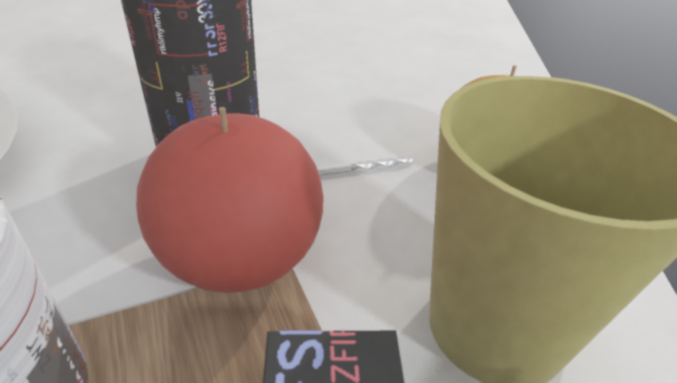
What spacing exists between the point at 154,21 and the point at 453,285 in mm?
182

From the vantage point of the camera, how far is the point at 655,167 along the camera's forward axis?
17.4 centimetres

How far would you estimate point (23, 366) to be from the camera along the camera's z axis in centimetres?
14.1

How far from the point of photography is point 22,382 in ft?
0.463

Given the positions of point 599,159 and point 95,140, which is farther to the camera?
point 95,140

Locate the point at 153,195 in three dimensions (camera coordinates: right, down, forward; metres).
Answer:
(-0.073, 0.002, 0.186)

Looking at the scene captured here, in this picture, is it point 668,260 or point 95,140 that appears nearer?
point 668,260

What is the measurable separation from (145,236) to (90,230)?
0.273 ft

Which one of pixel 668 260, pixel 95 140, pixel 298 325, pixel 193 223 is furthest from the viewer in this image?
pixel 95 140

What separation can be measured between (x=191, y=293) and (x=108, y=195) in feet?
0.325

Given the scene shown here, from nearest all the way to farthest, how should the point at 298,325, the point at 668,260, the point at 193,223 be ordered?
the point at 668,260 < the point at 193,223 < the point at 298,325

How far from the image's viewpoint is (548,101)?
0.193 m

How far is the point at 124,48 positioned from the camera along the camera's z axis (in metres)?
0.450

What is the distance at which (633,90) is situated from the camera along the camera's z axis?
2.446 metres

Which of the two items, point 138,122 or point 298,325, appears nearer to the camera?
point 298,325

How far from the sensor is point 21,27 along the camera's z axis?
47.9cm

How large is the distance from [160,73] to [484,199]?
18.2 centimetres

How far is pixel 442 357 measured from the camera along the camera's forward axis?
0.681 feet

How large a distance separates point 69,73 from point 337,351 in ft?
1.210

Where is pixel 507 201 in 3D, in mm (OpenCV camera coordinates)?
(47, 3, 132)

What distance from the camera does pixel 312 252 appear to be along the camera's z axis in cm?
25.3

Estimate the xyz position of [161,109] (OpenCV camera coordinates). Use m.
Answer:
(-0.097, -0.045, 0.259)

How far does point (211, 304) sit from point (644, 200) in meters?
0.187
